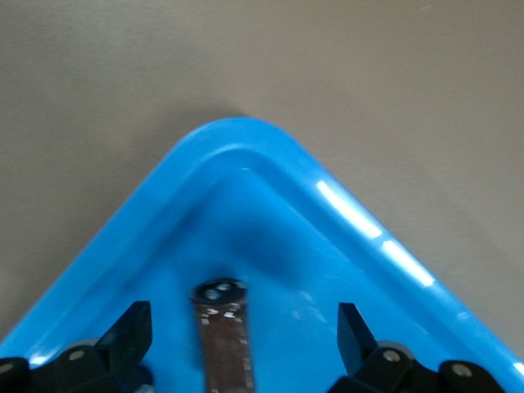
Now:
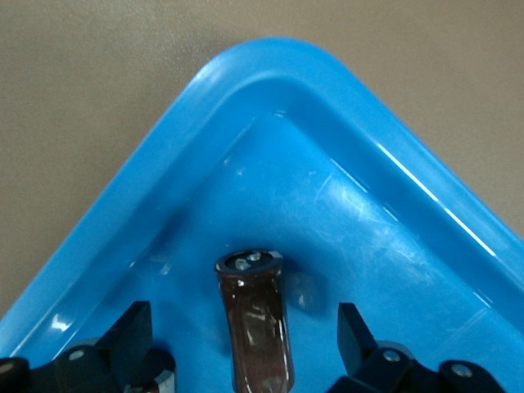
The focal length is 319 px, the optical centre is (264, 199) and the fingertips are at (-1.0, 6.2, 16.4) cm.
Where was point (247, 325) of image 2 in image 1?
[216, 346]
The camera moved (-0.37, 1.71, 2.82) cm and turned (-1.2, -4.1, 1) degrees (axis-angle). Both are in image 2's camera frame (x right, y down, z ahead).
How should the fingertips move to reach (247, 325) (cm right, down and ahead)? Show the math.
Same point in image 1: (216, 346)
Lens distortion: small
Without the rotation = (216, 346) rotated by (1.2, 4.1, -1) degrees = (242, 337)
Disparity in y = 337 - 325 = 12 px
Pixels from centre = 337 - 199 = 138 px
Depth = (focal length * move down - pixels from centre * move ahead) / disparity = (319 * 1.71 - 138 * 2.82) / 12 = (545.49 - 389.16) / 12 = 156.33 / 12 = 13.0 cm
Right of the camera = (x - centre x) * depth / focal length = (247 - 264) * 13.0 / 319 = -0.7 cm
Down from the camera = (y - centre y) * depth / focal length = (325 - 199) * 13.0 / 319 = 5.1 cm
From the fingertips = (right, down, depth) - fingertips = (-0.7, 5.1, 13.0) - (-1.0, 6.2, 16.4) = (0.3, -1.1, -3.4) cm
Is that point where the fingertips would close? maybe
